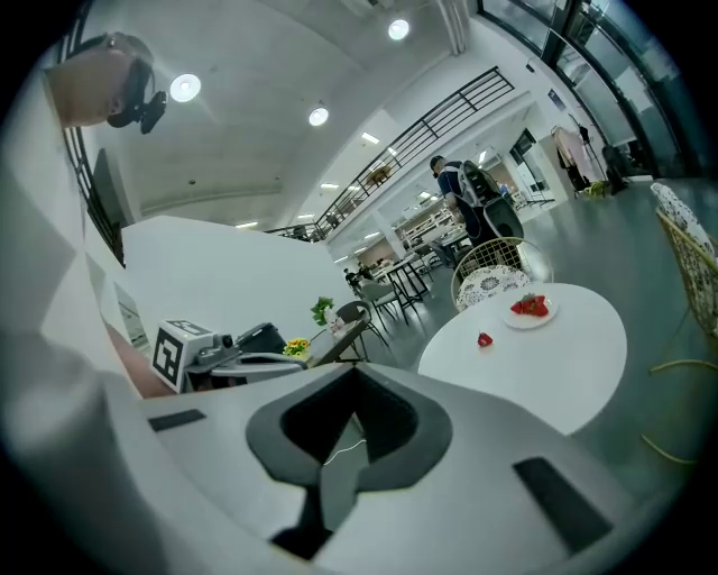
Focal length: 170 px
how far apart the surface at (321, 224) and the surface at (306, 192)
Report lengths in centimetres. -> The distance is about 130.2 cm.
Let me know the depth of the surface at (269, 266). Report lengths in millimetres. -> The surface at (269, 266) sits about 2962 mm away.
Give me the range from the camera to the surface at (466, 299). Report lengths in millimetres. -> Estimated at 867 mm.
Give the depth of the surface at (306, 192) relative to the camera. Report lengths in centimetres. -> I'd say 540.4 cm.
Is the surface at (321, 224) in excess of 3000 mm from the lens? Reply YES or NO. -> YES
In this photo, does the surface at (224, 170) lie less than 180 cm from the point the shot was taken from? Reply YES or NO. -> NO
